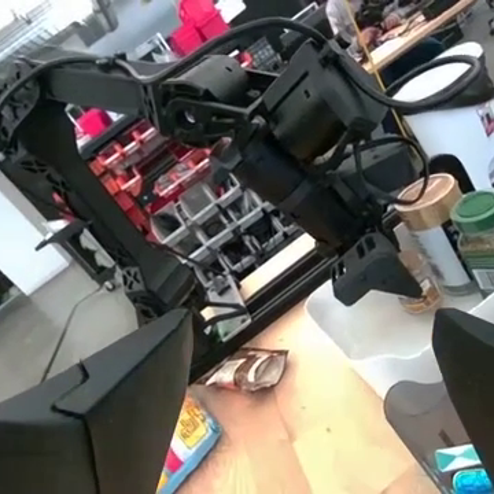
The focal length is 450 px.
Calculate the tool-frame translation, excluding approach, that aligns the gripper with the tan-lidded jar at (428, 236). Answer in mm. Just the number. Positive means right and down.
(+137, +77)

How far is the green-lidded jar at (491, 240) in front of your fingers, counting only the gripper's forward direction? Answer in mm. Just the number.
236

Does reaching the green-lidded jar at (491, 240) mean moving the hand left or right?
right

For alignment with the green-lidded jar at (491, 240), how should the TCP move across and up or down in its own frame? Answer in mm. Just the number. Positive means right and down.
(+167, +61)

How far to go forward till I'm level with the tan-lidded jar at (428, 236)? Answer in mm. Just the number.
293

